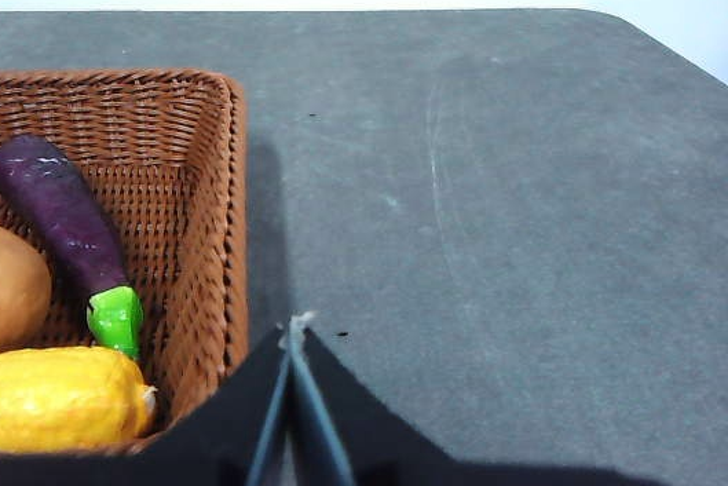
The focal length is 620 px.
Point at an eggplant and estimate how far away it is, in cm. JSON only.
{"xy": [37, 181], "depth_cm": 30.3}
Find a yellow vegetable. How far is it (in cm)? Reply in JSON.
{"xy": [50, 399], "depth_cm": 19.9}
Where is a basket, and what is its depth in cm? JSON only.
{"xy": [154, 138], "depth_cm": 39.3}
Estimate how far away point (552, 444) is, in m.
0.249
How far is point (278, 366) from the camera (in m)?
0.107
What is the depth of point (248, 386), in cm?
9.9
